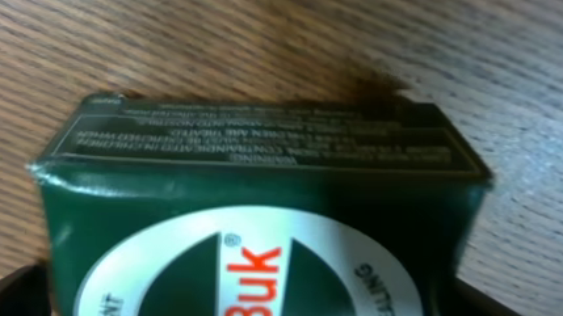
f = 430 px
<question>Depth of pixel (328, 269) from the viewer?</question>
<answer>6.6 centimetres</answer>
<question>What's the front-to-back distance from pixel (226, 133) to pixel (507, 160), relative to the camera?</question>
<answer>2.5 centimetres</answer>
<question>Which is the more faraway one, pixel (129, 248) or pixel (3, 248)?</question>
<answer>pixel (3, 248)</answer>
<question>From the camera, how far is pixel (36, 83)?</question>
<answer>7.8 centimetres</answer>
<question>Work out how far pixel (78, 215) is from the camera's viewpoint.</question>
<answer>5.8 centimetres</answer>
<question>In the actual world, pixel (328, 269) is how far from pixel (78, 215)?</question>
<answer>3.7 centimetres</answer>
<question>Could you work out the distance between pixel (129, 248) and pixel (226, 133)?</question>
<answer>2.3 centimetres</answer>
